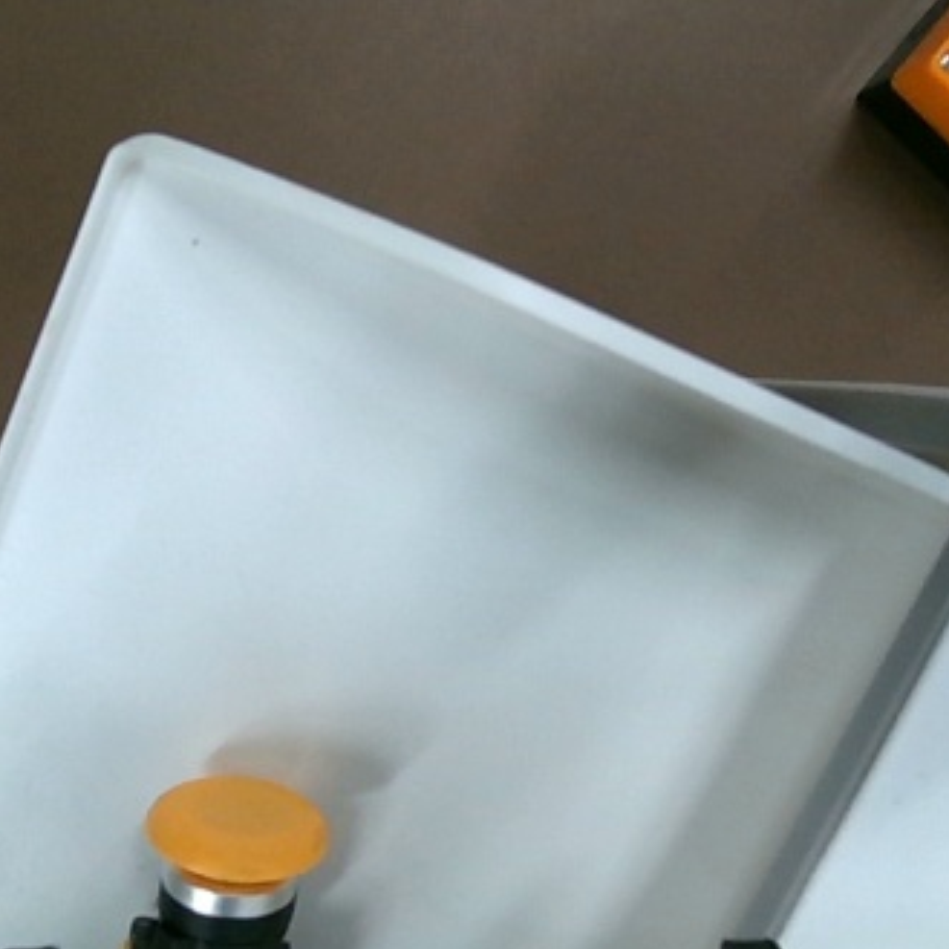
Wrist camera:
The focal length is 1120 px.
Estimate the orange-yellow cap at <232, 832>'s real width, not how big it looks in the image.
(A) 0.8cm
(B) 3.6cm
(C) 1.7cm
B
